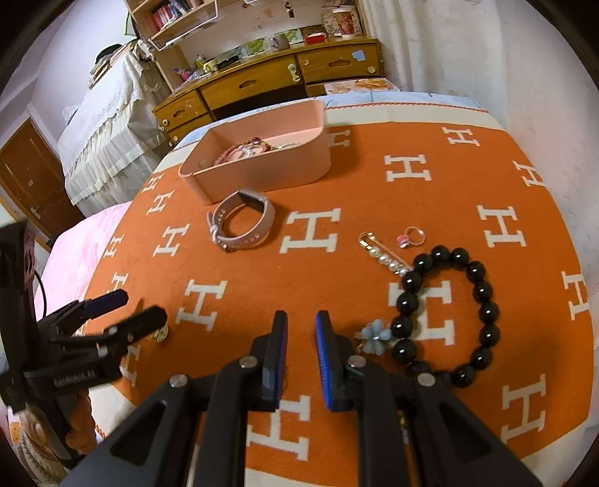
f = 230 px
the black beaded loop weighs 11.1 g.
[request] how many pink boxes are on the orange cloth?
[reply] just one
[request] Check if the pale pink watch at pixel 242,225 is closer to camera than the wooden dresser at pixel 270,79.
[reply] yes
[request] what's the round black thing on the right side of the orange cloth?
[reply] a black beaded bracelet
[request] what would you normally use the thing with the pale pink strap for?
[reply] it's worn on the wrist, usually to tell the time or track activity.
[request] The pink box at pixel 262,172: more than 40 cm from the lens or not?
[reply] no
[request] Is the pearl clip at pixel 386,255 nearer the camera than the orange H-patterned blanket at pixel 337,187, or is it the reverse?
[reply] the pearl clip
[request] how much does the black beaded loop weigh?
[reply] the black beaded loop weighs 11.1 g.
